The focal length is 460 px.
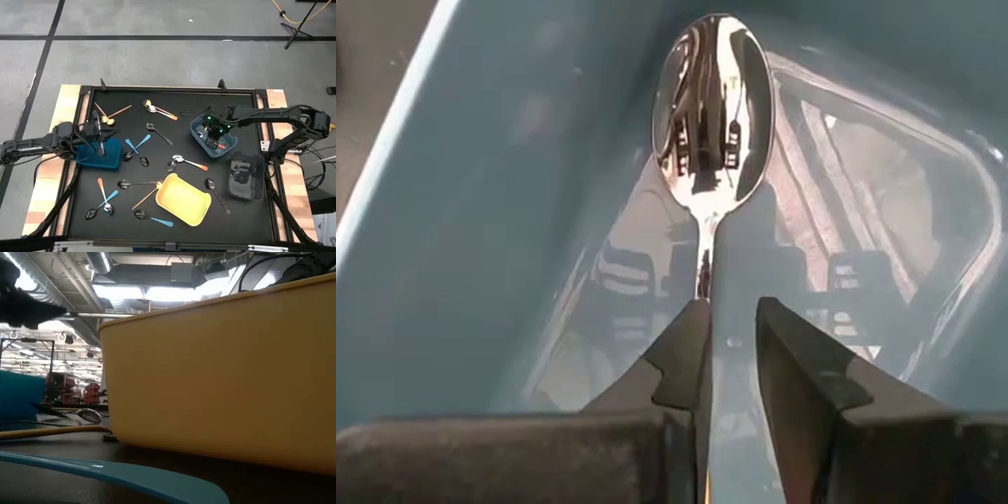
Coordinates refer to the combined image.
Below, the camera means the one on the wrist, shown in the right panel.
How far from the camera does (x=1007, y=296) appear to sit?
0.427 ft

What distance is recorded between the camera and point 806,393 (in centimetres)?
7.2

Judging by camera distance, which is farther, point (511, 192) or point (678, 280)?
point (678, 280)

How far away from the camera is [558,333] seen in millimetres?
150

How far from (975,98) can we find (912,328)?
0.234 feet

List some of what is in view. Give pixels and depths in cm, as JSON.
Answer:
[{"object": "shiny silver spoon", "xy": [712, 112], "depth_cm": 12.5}]

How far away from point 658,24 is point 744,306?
0.288 feet

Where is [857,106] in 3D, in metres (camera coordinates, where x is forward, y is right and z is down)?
(0.136, 0.056, -0.044)

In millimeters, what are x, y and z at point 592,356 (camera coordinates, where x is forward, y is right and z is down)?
(150, -26, 34)

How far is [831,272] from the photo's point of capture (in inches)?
5.50

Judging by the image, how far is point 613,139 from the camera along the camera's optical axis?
0.14m

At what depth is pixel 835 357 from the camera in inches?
2.92

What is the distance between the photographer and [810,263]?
14.0cm

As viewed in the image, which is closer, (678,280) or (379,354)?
(379,354)

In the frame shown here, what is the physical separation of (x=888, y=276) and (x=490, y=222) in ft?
0.37

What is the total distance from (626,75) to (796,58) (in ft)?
0.17

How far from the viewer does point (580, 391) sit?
0.15 metres

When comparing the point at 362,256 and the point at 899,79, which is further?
the point at 899,79
